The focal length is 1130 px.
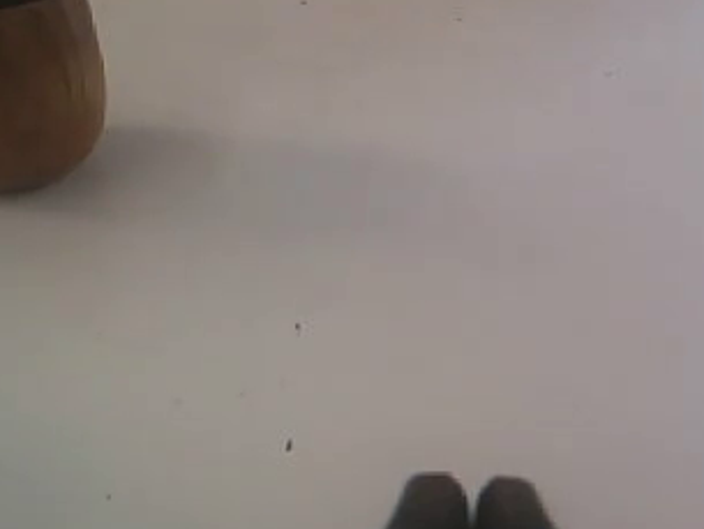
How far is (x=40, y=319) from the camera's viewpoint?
0.40 metres

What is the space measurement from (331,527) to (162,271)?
0.14 metres

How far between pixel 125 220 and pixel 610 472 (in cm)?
21.2

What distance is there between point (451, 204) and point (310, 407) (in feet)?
0.44

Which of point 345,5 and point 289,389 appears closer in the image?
point 289,389

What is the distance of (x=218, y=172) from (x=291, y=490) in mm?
183

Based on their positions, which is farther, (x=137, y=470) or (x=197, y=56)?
(x=197, y=56)

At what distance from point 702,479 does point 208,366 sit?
0.16m

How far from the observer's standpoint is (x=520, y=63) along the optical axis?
1.886 feet

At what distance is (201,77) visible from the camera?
0.55 m

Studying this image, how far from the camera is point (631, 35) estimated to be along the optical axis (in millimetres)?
606

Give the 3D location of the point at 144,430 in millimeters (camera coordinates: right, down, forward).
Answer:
(-63, 51, 353)

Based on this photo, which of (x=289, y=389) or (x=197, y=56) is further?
(x=197, y=56)

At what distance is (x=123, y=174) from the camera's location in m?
0.47

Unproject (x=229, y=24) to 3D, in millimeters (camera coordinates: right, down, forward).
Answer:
(-62, -124, 600)

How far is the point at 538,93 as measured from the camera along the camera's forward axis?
54.6 cm

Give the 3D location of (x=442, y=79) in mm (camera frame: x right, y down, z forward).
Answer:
(44, -90, 555)

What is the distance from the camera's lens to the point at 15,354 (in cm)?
38.2

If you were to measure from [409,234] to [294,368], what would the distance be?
91 millimetres

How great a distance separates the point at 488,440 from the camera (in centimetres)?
35.1

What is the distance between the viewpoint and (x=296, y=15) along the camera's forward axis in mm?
614
